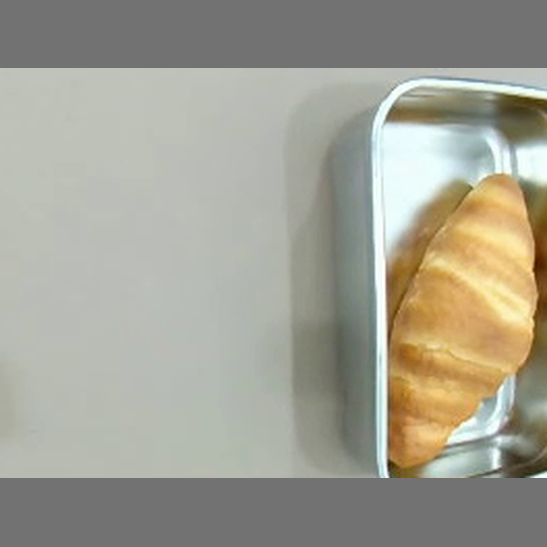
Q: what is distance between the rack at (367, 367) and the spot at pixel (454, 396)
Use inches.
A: 1.7 inches.
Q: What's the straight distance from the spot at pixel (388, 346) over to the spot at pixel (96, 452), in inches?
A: 5.7 inches.
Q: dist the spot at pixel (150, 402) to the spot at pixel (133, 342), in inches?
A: 1.1 inches.
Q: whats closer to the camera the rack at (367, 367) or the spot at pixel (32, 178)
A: The spot at pixel (32, 178).
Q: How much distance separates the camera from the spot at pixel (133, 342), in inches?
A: 12.8 inches.
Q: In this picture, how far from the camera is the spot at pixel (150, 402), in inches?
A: 13.0 inches.
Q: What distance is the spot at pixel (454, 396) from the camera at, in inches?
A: 13.5 inches.
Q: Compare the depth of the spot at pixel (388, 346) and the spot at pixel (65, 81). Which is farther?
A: The spot at pixel (388, 346).
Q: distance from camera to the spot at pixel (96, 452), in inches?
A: 12.6 inches.
